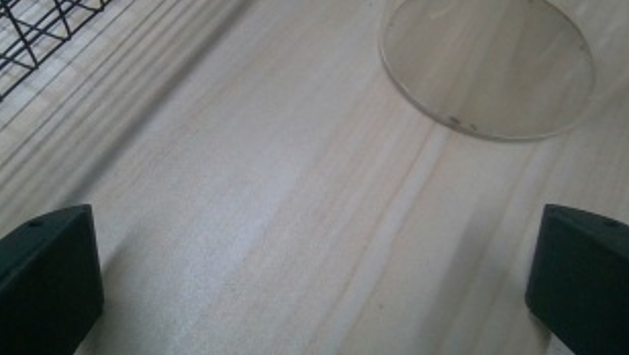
1. Would pixel x=127, y=3 be farther from the viewpoint than pixel x=499, y=217?
Yep
2. Verify: pixel x=21, y=131 has smaller depth from the camera than pixel x=433, y=41.
Yep
3. What depth would a depth sensor at the camera report for pixel x=223, y=311? Tell me briefly.
Looks like 93 mm.
4. Which is nearest the camera out of pixel x=393, y=15 and pixel x=280, y=343? Answer in a sentence.
The closer one is pixel x=280, y=343.
5. what's the real distance pixel x=433, y=41 to pixel x=21, y=131
Tell me briefly.
roughly 117 mm
6. What's the spatial distance between pixel x=393, y=15 and pixel x=223, y=311? Tell me briefly.
roughly 102 mm
7. What's the spatial distance between pixel x=499, y=217 and pixel x=127, y=3? Tell me briefly.
122 mm
